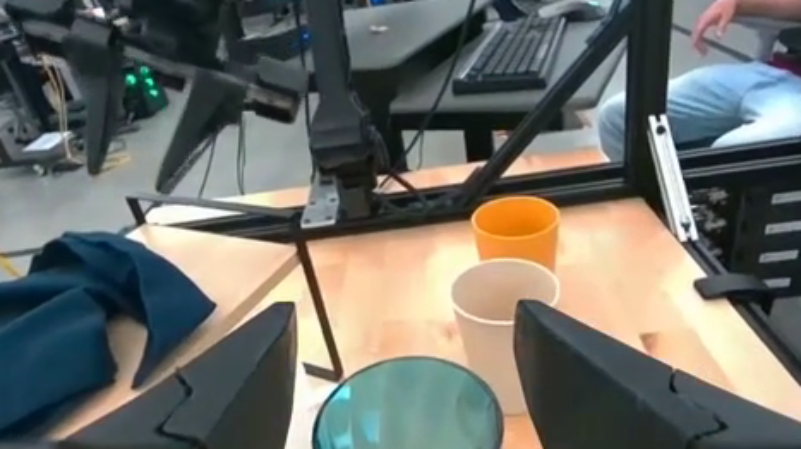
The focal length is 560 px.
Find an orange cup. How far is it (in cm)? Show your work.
Position in the image: (515, 221)
Opposite edges: (473, 227), (556, 235)
Size in pixels = √((556 − 473)² + (235 − 227)²) = 83 px
Real size ≈ 7.9 cm
Depth = focal length × real size / size in pixels = 560 × 7.9 / 83 = 53.3 cm
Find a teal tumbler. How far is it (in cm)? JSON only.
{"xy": [409, 424], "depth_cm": 30.1}
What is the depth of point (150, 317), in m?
0.344
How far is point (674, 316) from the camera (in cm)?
51.6
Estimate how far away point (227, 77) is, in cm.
34.4
